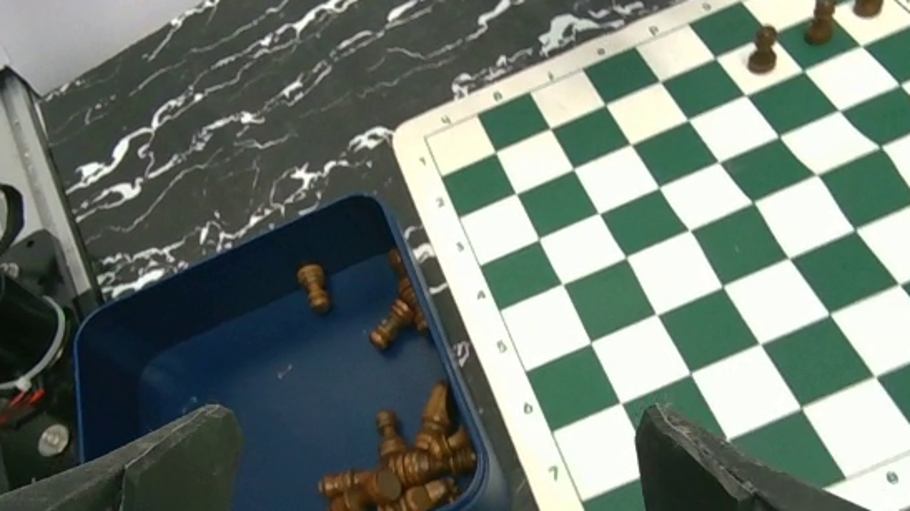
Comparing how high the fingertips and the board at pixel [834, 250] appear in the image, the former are lower.
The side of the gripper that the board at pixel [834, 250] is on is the right.
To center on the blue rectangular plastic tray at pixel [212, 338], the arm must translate left.
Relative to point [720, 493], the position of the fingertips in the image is higher.
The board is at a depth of 0.366m.
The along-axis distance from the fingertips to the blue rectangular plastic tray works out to 0.196m.
